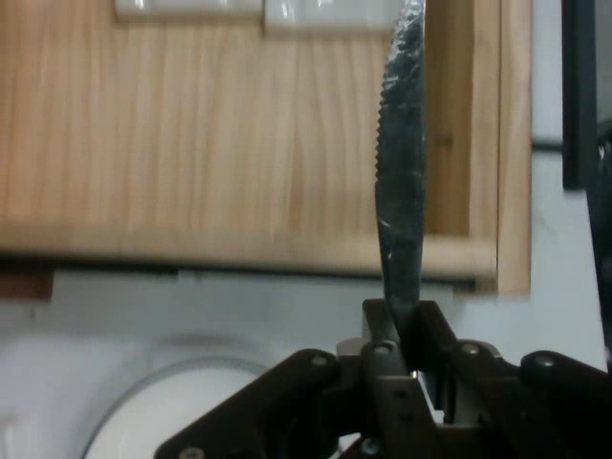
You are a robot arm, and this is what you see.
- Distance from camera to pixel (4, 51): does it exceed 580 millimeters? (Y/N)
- N
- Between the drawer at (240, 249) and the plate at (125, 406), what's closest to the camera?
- the drawer
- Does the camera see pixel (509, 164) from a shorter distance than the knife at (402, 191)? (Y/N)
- N
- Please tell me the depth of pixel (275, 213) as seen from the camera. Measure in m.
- about 0.41 meters
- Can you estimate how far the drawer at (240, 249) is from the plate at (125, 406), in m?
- about 0.14 meters
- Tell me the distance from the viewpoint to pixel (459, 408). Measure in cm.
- about 13 centimeters
